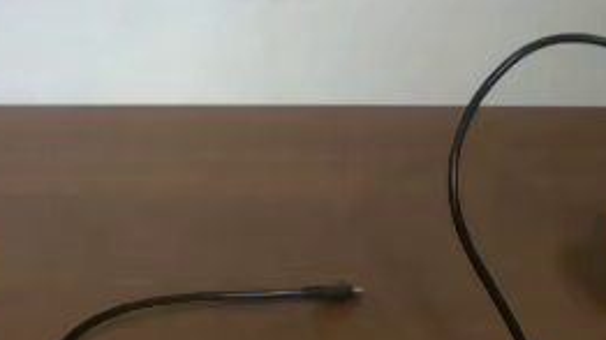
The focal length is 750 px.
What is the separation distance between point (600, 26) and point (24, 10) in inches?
17.97

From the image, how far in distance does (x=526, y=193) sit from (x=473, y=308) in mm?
131

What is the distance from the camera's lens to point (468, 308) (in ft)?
1.269

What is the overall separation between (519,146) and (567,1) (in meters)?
0.124

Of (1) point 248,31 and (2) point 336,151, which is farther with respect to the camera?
(1) point 248,31

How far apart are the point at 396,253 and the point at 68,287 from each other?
0.185 m

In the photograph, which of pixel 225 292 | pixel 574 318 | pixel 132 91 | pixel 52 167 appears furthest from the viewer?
pixel 132 91

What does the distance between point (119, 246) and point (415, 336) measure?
0.190 m

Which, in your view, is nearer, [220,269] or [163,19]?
[220,269]

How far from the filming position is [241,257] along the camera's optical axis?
440mm

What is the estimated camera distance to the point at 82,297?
0.414 meters

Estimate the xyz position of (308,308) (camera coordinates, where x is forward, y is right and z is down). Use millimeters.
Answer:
(395, 4, 73)

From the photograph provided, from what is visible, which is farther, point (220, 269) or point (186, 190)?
point (186, 190)

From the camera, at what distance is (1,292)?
1.389ft

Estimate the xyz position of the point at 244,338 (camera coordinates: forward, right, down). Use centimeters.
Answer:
(37.7, -2.9, 8.4)

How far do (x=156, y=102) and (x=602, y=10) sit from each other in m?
0.370

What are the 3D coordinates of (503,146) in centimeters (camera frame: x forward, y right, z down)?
(55.2, 15.0, -1.7)

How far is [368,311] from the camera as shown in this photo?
39.2 cm

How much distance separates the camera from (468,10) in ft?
1.911

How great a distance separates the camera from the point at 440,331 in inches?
14.69

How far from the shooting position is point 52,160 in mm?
562

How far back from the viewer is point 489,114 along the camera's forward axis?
60.4cm

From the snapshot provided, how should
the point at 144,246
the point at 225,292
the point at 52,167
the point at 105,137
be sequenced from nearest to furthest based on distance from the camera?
the point at 225,292 → the point at 144,246 → the point at 52,167 → the point at 105,137
